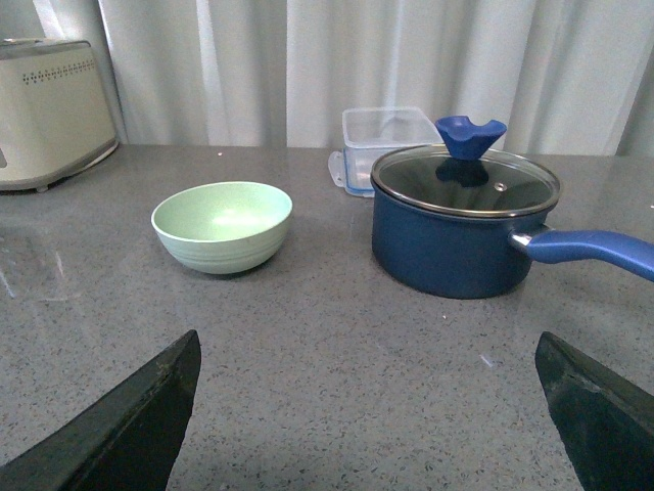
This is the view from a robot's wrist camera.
Q1. Which object lies further away from the lens, the spot at pixel (606, 284) or the spot at pixel (528, 67)?
A1. The spot at pixel (528, 67)

Q2. Depth reading at the spot at pixel (182, 235)?
A2. 41.2 centimetres

Q3. camera to the blue knob at (470, 135) distance pls
A3. 33.8 centimetres

Q4. Which is farther away in this picture, the spot at pixel (152, 392) or the spot at pixel (631, 140)?
A4. The spot at pixel (631, 140)

